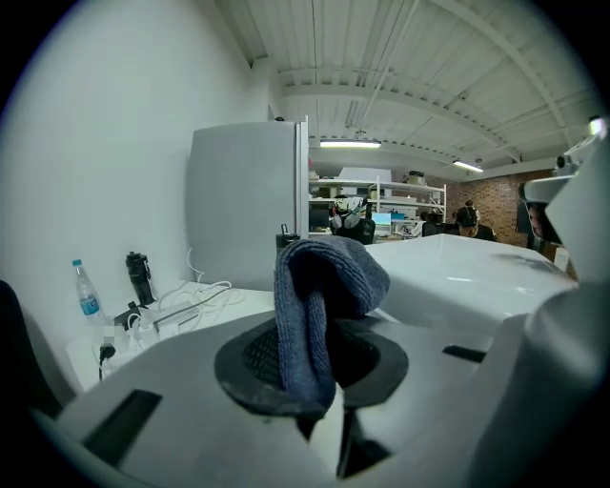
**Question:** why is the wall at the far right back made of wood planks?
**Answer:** It isn't wood planks, that wall looks like brick.

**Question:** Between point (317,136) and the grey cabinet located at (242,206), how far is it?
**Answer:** About 3.27 metres

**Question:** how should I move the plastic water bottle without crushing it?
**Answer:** Grip it gently around the body, keep it upright, and avoid snagging the nearby cables.

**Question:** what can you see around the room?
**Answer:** A knitted fabric item in the gripper, a water bottle, a black bottle, white cables, a tall grey panel or cabinet, a white table, shelving and ceiling lights.

